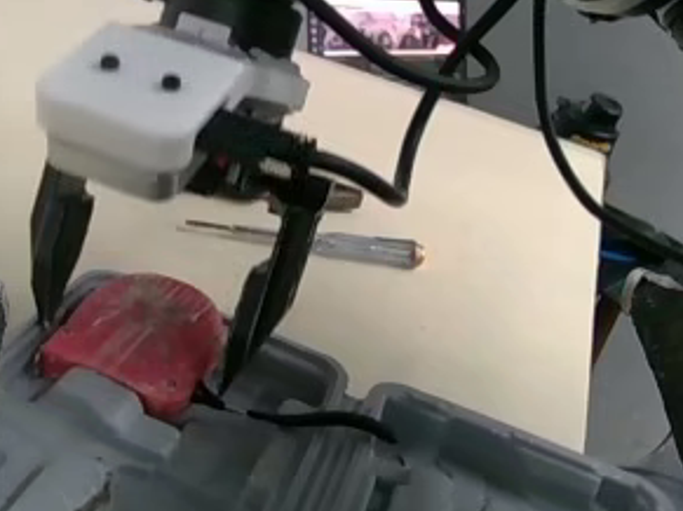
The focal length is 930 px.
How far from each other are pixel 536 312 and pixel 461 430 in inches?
5.88

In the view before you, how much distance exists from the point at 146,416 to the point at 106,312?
0.06 meters

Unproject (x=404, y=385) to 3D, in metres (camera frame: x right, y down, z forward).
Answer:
(0.025, 0.051, 0.368)

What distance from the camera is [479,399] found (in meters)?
0.41

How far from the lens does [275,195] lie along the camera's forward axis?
0.34 meters

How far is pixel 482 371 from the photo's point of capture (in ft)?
1.40

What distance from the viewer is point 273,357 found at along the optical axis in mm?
361

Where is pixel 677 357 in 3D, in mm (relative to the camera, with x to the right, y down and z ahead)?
(34, 10, 99)

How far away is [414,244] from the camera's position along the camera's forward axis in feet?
1.69

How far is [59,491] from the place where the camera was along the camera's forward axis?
0.28 meters

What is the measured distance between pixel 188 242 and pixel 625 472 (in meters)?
0.23

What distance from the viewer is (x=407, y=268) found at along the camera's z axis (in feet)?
1.64

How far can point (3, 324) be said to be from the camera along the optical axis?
102 millimetres

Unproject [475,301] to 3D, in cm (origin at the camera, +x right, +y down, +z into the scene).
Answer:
(6.8, 2.3, 48.7)

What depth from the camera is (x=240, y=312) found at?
0.34m
